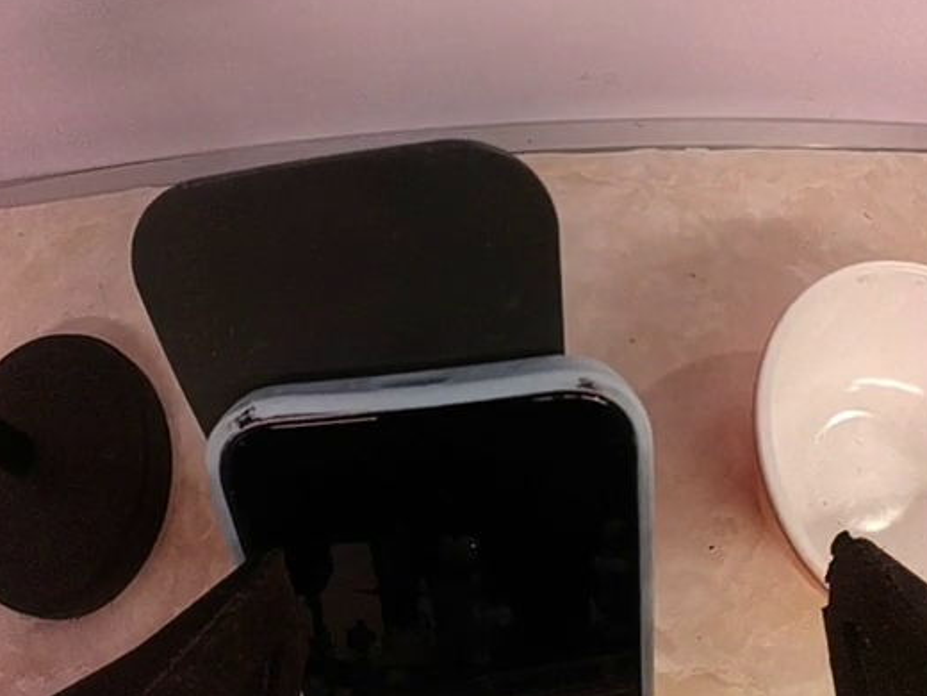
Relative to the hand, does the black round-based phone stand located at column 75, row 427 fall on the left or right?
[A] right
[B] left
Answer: B
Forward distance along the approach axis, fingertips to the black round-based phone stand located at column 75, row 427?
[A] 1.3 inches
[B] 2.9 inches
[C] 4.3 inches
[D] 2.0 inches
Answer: B
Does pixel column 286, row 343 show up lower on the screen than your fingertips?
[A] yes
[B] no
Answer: B
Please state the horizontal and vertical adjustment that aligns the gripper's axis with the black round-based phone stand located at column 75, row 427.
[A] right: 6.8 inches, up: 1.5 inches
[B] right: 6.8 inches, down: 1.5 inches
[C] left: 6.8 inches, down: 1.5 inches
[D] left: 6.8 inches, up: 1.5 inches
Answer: C
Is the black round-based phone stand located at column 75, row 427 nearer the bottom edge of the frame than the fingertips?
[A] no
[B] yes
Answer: A
